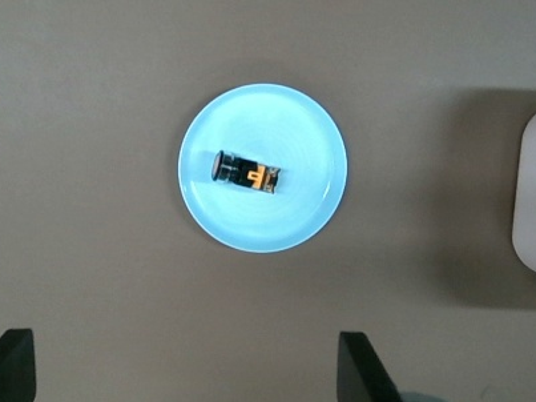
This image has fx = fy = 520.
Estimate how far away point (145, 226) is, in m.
0.58
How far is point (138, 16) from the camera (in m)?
0.57
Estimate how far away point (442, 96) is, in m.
0.58
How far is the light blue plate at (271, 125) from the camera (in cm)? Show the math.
True size ≈ 18.5 cm
Edge pixels: (262, 84), (262, 252)
Size in pixels = 252 − 84 = 168 px
Depth = focal length × true size ÷ size in pixels = 520 × 18.5 ÷ 168 = 57.3 cm
